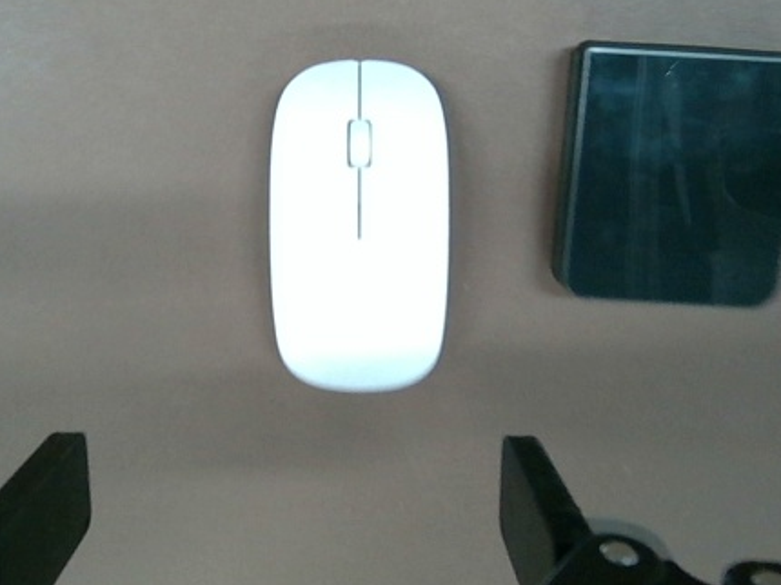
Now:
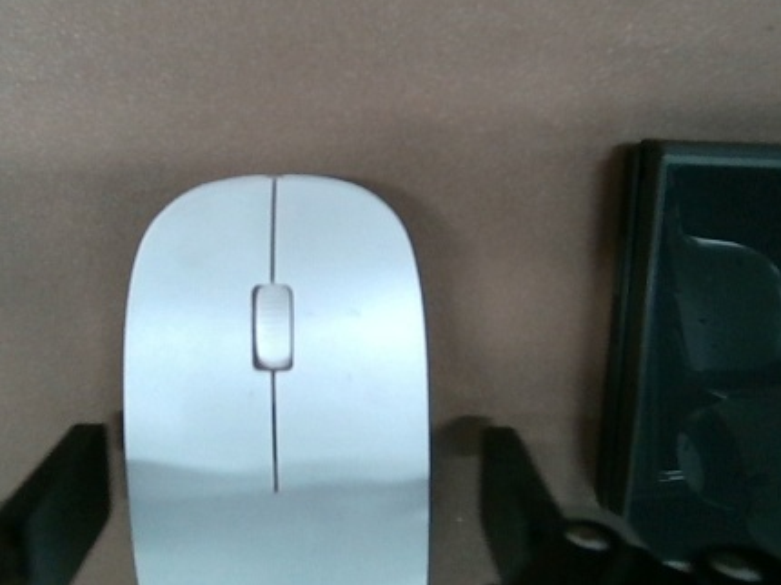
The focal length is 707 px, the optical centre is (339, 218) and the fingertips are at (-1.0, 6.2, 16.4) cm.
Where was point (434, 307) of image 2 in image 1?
[453, 146]
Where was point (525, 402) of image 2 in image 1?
[508, 207]
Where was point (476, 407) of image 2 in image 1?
[478, 211]
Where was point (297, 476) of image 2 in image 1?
[371, 230]
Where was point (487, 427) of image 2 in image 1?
[484, 224]
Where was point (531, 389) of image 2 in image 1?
[511, 200]
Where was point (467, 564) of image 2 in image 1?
[470, 314]
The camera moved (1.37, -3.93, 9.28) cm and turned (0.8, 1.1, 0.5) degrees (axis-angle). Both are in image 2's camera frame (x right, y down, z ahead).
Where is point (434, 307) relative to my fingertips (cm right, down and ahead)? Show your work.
Same point in image 1: (453, 146)
Lens distortion: small
Without the rotation = (453, 146) rotated by (-0.8, -1.1, -0.5) degrees = (438, 155)
Parallax in y = 155 - 307 = -152 px
Pixels from centre = 155 - 218 = -63 px
Depth = (focal length × move down - pixels from centre × move ahead) / parallax = (707 × (-3.93) - (-63) × 9.28) / (-152) = (-2778.51 - (-584.64)) / (-152) = -2193.87 / (-152) = 14.4 cm
Right of the camera = (x - centre x) × depth / focal length = (434 - 339) × 14.4 / 707 = 1.9 cm
Down from the camera = (y - centre y) × depth / focal length = (307 - 218) × 14.4 / 707 = 1.8 cm
From the fingertips = (right, down, depth) - fingertips = (1.9, 1.8, 14.4) - (-1.0, 6.2, 16.4) = (2.9, -4.4, -2.0) cm
Between the fingers? no
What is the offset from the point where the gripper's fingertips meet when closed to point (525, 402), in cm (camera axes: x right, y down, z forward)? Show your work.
Same point in image 1: (508, 207)
Lens distortion: small
Without the rotation = (508, 207) rotated by (-0.8, -1.1, -0.5) degrees = (494, 215)
Parallax in y = 215 - 402 = -187 px
Pixels from centre = 215 - 218 = -3 px
Depth = (focal length × move down - pixels from centre × move ahead) / parallax = (707 × (-3.93) - (-3) × 9.28) / (-187) = (-2778.51 - (-27.84)) / (-187) = -2750.67 / (-187) = 14.7 cm
Right of the camera = (x - centre x) × depth / focal length = (525 - 339) × 14.7 / 707 = 3.9 cm
Down from the camera = (y - centre y) × depth / focal length = (402 - 218) × 14.7 / 707 = 3.8 cm
From the fingertips = (right, down, depth) - fingertips = (3.9, 3.8, 14.7) - (-1.0, 6.2, 16.4) = (4.9, -2.4, -1.7) cm
Between the fingers? no
